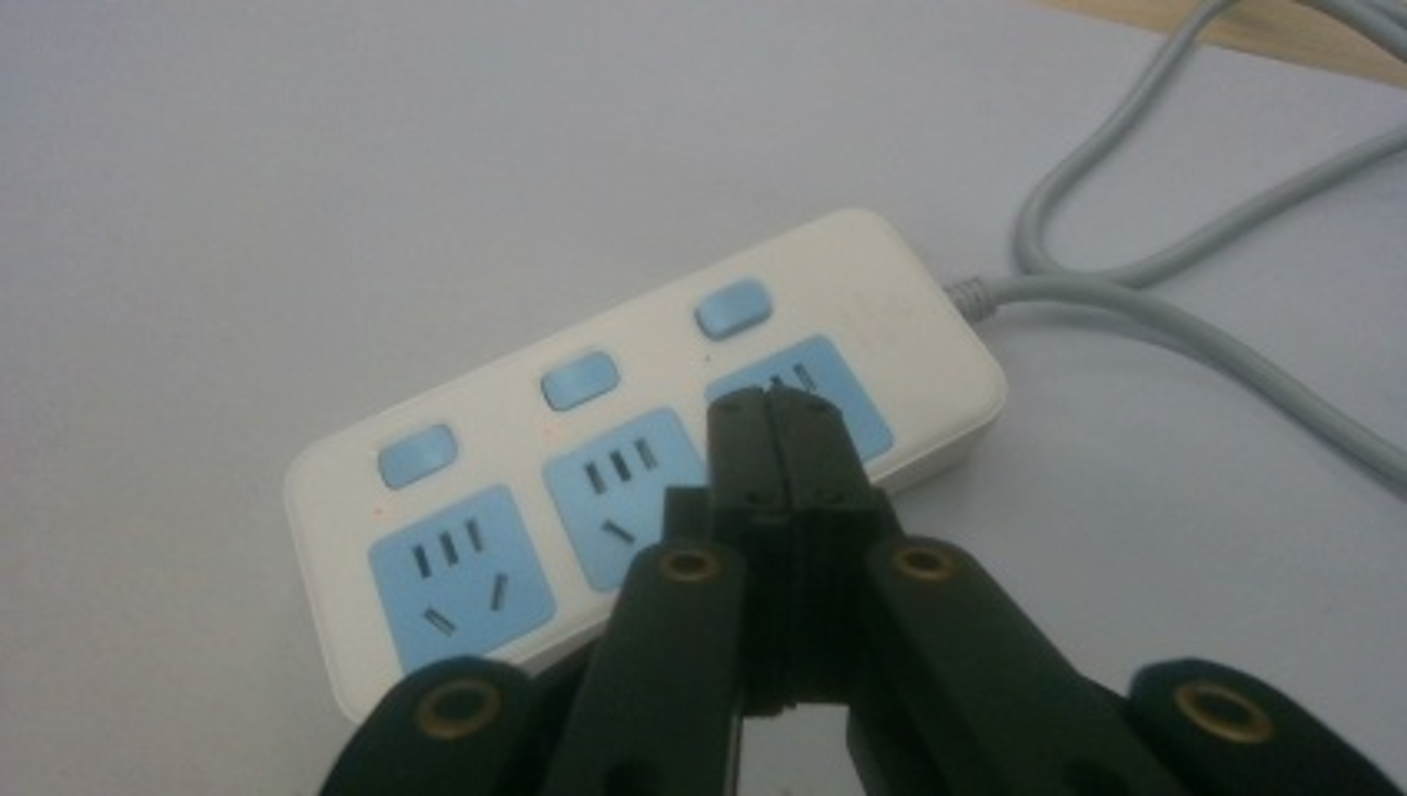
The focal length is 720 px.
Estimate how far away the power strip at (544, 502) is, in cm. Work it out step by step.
True size: about 16.6 cm
Edge pixels: (312, 607), (956, 317)
Size in the image = sqrt((956 - 312)^2 + (607 - 317)^2) = 706 px
Depth = focal length * true size / size in the image = 720 * 16.6 / 706 = 16.9 cm
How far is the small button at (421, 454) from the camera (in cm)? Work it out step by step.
True size: about 1.8 cm
Edge pixels: (383, 473), (452, 439)
Size in the image = sqrt((452 - 383)^2 + (473 - 439)^2) = 77 px
Depth = focal length * true size / size in the image = 720 * 1.8 / 77 = 16.8 cm
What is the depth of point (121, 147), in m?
0.257
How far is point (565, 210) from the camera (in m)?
0.239
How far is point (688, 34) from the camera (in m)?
0.272
